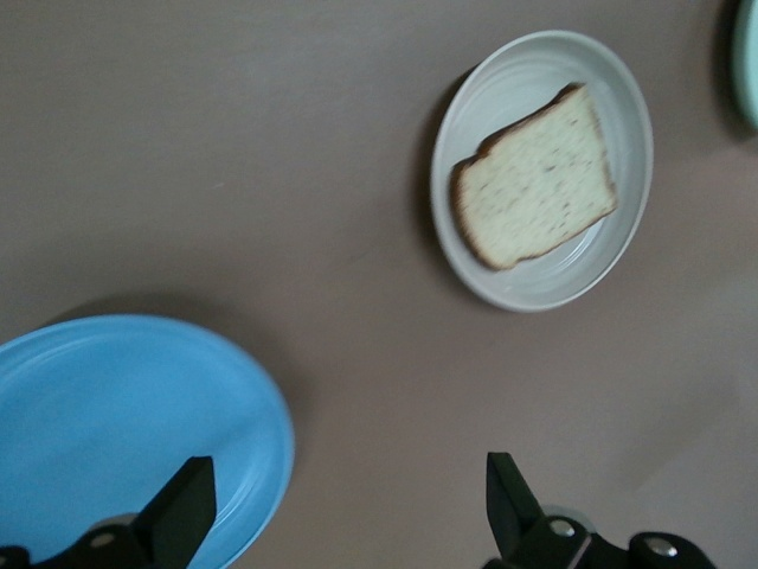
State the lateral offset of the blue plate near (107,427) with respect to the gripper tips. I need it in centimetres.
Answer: left: 16.1
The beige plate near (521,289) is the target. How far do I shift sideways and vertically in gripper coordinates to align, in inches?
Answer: right: 4.8; up: 1.7
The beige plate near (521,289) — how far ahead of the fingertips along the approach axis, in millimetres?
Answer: 206
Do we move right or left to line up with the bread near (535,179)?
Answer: right
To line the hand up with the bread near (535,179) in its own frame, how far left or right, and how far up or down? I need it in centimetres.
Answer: right: 12.5; up: 12.8
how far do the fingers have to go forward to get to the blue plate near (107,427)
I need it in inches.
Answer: 4.6
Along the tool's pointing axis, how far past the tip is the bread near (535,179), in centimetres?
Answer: 19.2
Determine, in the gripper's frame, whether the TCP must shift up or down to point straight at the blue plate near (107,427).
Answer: down
